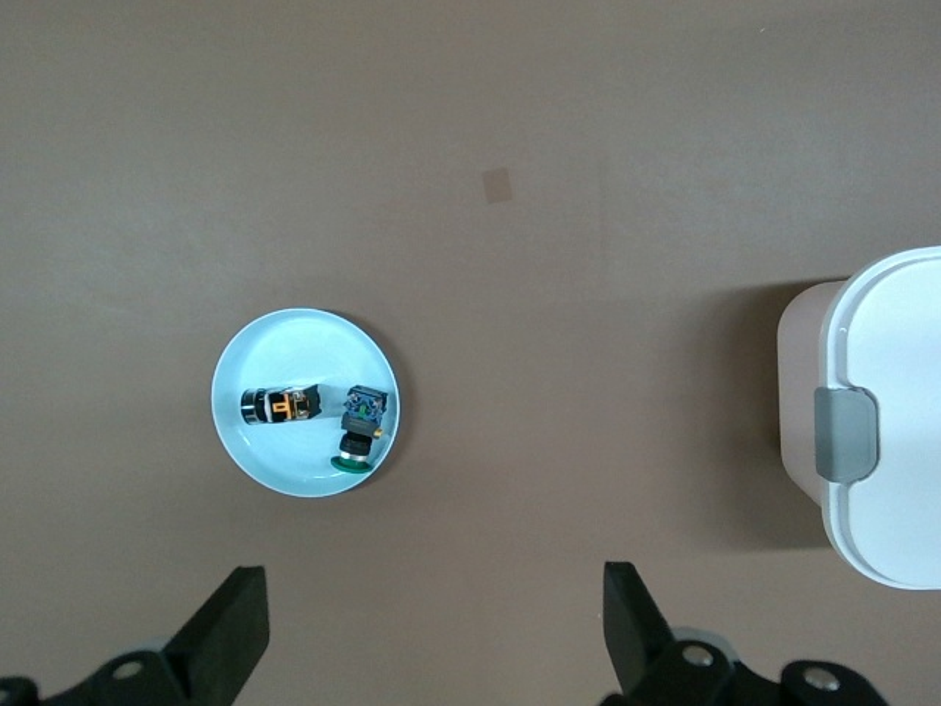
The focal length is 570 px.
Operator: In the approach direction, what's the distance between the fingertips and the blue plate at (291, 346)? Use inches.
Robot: To be level with the blue plate at (291, 346), the gripper must still advance 15.6in.
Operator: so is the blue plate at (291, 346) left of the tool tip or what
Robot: yes
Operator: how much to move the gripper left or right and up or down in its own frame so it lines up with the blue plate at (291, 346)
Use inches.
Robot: The sideways and vertical offset from the gripper's axis to the blue plate at (291, 346) is 6.7in left and 1.6in up.
